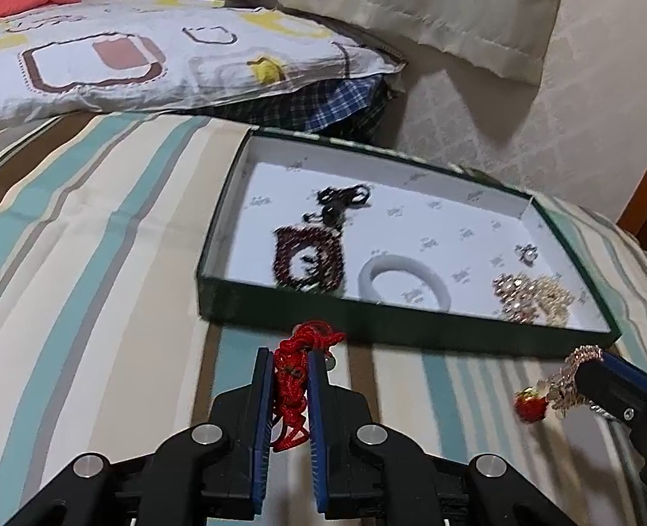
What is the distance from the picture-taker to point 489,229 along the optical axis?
0.378 m

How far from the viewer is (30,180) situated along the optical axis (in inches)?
10.66

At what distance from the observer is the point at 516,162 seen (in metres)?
0.889

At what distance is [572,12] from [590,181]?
42.1cm

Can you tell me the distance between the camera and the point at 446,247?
33.1 centimetres

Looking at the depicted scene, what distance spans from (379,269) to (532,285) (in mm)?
151

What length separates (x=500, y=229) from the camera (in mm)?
384

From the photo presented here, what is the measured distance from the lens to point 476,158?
3.153ft

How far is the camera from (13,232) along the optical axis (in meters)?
0.220

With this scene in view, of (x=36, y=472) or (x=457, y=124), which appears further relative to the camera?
(x=457, y=124)

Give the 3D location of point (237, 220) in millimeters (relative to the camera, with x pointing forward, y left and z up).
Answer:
(291, 67, 33)

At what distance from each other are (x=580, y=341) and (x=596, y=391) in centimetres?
12.5

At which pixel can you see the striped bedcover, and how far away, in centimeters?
[43,301], 18.9 centimeters

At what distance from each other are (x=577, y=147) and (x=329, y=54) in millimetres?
645

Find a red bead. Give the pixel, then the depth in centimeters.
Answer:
[531, 405], 20.7 centimeters

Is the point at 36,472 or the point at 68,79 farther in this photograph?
the point at 68,79

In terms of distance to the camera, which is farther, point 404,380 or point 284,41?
point 284,41

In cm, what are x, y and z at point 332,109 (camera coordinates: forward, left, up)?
(84.7, -2.6, 35.9)

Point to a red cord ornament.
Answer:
[294, 394]

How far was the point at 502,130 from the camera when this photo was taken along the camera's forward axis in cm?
87.6
